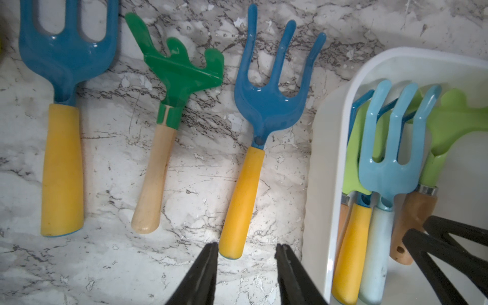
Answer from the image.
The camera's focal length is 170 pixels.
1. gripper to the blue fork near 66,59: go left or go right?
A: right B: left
B
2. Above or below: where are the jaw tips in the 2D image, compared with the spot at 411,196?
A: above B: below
B
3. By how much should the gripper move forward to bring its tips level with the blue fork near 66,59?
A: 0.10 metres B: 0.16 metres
A
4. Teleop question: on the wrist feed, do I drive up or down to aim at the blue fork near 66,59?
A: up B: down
A
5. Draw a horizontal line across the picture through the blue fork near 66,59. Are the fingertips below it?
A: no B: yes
B
